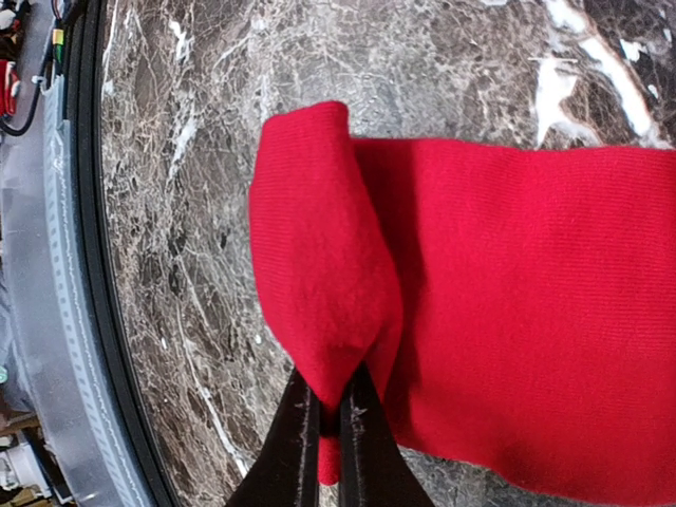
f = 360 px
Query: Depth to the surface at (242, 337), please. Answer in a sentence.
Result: Looking through the camera, the surface at (242, 337) is about 4.8 inches away.
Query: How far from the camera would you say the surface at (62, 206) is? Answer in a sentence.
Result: The photo places the surface at (62, 206) at a depth of 8.2 inches.
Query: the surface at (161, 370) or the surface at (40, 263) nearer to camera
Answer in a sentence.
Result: When the surface at (161, 370) and the surface at (40, 263) are compared by distance to the camera, the closer is the surface at (161, 370).
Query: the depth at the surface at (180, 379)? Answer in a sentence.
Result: Looking through the camera, the surface at (180, 379) is about 5.8 inches away.
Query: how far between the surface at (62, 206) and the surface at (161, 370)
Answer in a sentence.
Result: The segment joining the surface at (62, 206) and the surface at (161, 370) has a length of 5.9 inches.
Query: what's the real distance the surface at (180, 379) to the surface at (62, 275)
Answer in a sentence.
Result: Measured in 3D, the distance from the surface at (180, 379) to the surface at (62, 275) is 6.2 inches.
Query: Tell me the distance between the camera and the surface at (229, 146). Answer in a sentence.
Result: From the lens, the surface at (229, 146) is about 4.5 inches away.
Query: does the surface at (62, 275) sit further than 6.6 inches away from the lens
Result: yes
